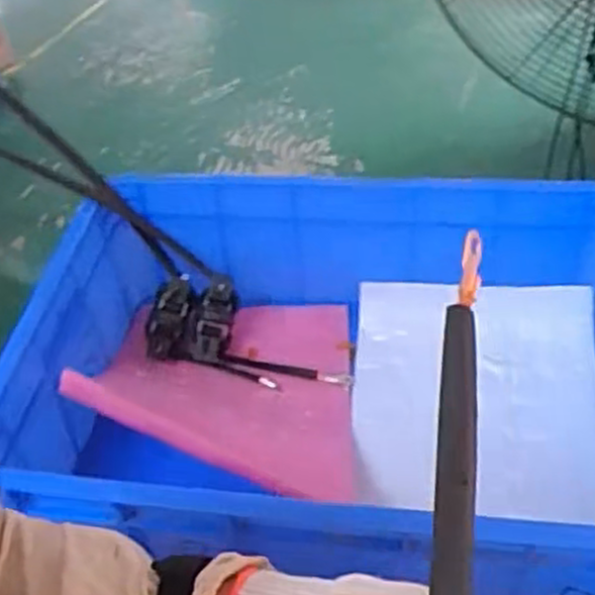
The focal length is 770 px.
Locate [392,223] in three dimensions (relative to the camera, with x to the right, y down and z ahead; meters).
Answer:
(0.112, -0.087, 0.911)

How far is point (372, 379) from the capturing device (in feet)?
2.992

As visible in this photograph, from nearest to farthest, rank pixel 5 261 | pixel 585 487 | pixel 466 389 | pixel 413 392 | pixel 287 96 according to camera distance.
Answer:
1. pixel 466 389
2. pixel 585 487
3. pixel 413 392
4. pixel 5 261
5. pixel 287 96

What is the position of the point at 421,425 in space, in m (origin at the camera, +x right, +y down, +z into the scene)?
(0.138, 0.143, 0.873)

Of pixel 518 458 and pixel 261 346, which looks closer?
pixel 518 458

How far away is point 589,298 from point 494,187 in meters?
0.192

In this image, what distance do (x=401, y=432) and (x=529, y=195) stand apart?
0.299 metres

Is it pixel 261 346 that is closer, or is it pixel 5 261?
pixel 261 346

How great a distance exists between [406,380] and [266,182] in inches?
11.09

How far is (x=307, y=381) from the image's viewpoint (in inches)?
36.19

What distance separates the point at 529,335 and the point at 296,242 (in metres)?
0.302

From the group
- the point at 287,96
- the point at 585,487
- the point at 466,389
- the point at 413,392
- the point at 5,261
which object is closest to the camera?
the point at 466,389

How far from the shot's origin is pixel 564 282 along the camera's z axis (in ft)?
3.066

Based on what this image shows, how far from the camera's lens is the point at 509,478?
81.0cm

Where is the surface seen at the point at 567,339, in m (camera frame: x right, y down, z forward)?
(0.319, 0.050, 0.930)

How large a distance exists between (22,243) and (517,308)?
5.862ft

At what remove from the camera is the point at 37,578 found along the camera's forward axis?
0.398 metres

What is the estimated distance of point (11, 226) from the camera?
93.19 inches

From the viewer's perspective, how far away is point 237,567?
392 millimetres

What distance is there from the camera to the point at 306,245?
947mm

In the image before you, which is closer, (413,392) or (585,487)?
(585,487)

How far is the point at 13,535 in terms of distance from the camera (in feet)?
1.380

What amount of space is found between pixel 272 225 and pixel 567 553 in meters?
0.497
